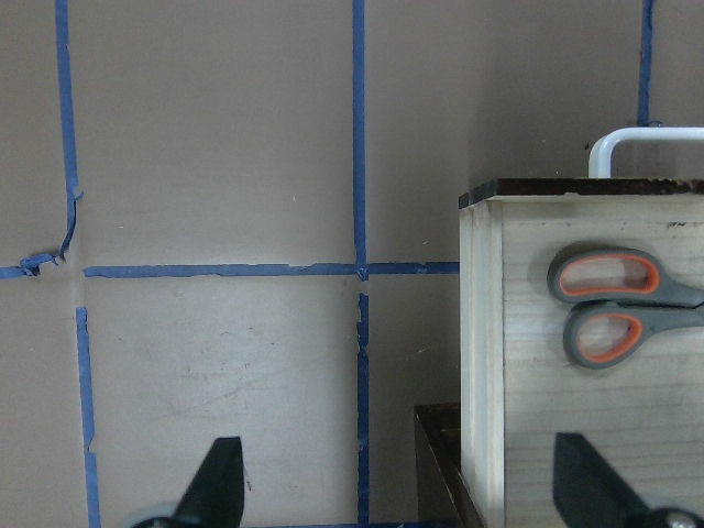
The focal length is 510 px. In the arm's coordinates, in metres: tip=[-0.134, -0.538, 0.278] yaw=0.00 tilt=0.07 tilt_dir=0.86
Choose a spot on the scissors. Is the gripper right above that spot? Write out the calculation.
Scissors: pixel (624, 307)
Spot straight below the gripper: (355, 313)
Offset right in the picture: about 0.168 m
Offset up in the picture: about 0.018 m
Picture right, in the arm's axes = (cos(yaw), sin(yaw)) = (cos(0.00), sin(0.00)) = (1.000, 0.000)
Picture up, in the arm's axes = (-sin(yaw), cos(yaw)) = (0.000, 1.000)
Move = offset right * picture right + offset up * picture up = 0.168 * (1.000, 0.000) + 0.018 * (0.000, 1.000) = (0.168, 0.018) m
Goal = tip + move = (-0.134, -0.538) + (0.168, 0.018) = (0.034, -0.520) m
Length of the move = sqrt(0.168^2 + 0.018^2) = 0.169 m
Lined up (within 0.02 m)? 0.169 >= 0.02, so no
